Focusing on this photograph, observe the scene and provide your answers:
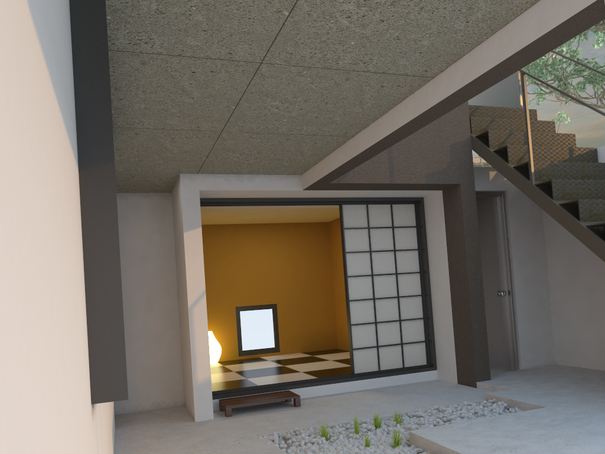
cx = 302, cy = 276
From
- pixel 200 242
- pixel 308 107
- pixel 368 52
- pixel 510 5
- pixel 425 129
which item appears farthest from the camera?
pixel 425 129

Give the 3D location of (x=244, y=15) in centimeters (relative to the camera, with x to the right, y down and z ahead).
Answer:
(-24, -106, 212)

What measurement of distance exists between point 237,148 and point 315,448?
7.42ft

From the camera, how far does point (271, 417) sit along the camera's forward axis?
14.8ft

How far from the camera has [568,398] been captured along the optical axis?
4210mm

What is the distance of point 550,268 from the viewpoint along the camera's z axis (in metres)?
5.89

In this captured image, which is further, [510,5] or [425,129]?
[425,129]

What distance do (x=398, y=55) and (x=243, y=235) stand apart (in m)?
5.65

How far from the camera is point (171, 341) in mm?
5314

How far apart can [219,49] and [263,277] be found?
5818 mm

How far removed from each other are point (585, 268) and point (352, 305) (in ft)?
8.05

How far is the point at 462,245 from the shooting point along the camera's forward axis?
5.24 meters

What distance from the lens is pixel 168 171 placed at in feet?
14.8

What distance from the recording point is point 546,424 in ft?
11.5

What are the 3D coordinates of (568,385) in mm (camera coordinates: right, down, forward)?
(2388, 983, 4691)

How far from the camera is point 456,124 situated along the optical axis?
5.26 m

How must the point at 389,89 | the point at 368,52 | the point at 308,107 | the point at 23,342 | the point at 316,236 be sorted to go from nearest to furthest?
1. the point at 23,342
2. the point at 368,52
3. the point at 389,89
4. the point at 308,107
5. the point at 316,236

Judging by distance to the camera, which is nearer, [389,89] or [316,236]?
[389,89]

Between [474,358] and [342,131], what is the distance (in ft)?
8.98

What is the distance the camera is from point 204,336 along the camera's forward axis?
4619 mm

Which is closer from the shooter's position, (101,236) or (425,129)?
(101,236)

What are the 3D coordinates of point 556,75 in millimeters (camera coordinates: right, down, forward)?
(3507, -2776, 7209)

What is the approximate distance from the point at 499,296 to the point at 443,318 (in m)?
0.74
